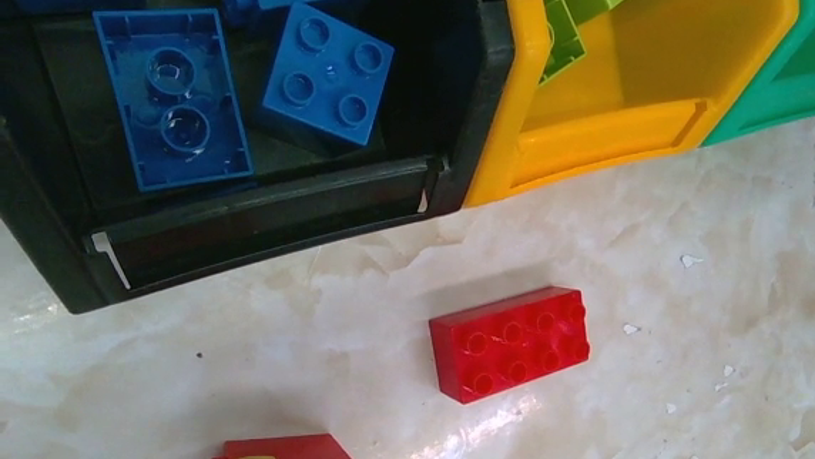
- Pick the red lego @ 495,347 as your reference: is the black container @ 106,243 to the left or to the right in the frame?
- left
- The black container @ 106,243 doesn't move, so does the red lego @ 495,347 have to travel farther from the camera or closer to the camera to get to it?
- closer
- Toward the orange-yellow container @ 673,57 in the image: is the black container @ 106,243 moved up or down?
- up
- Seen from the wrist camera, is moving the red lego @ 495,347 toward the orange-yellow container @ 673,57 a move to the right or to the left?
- right
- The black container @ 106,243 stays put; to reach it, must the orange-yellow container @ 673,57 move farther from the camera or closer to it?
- closer
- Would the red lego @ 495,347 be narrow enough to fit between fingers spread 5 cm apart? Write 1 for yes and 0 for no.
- 1
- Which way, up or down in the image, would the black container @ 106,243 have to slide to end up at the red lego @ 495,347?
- down
